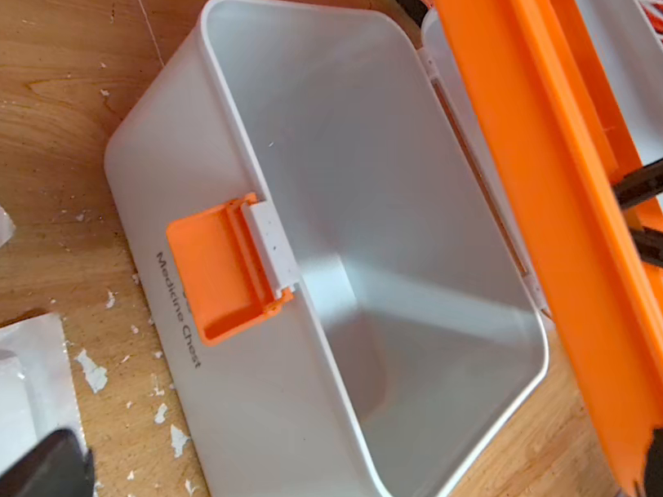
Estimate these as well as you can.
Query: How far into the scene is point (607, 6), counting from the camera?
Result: That's 35.1 cm.
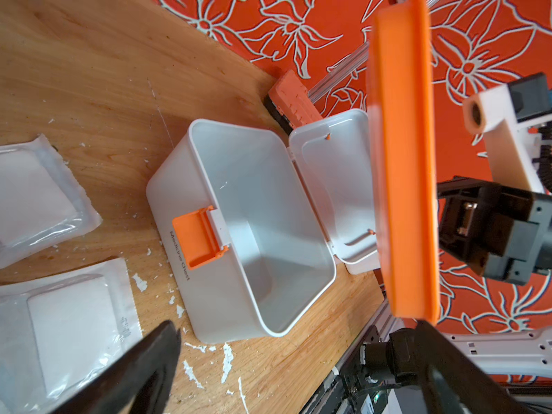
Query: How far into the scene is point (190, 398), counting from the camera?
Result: That's 26.2 cm.
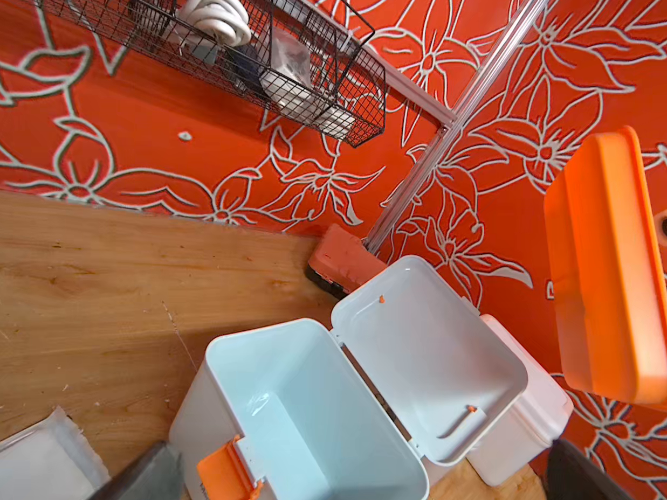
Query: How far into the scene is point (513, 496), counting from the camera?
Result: That's 57.0 cm.
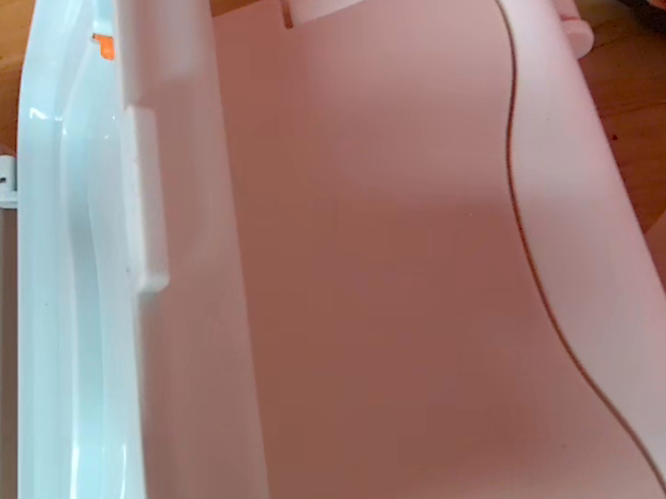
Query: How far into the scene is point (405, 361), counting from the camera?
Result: That's 17.4 cm.
